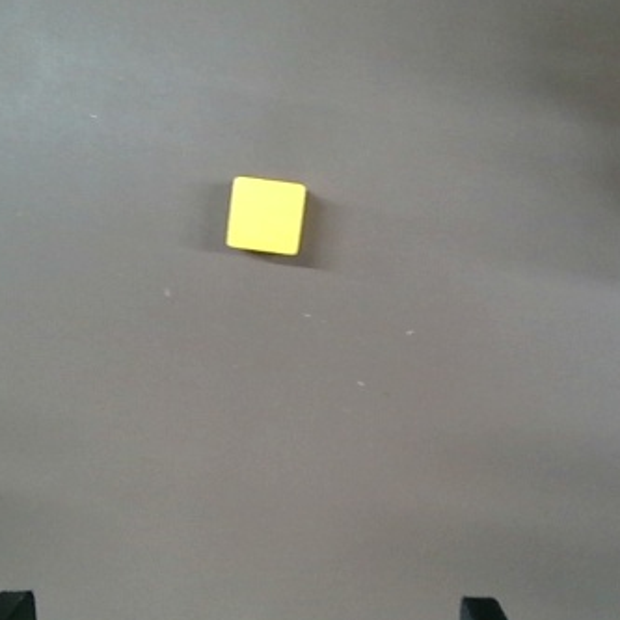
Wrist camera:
required jaw opening for the yellow block at (267, 216) (cm): 5.4
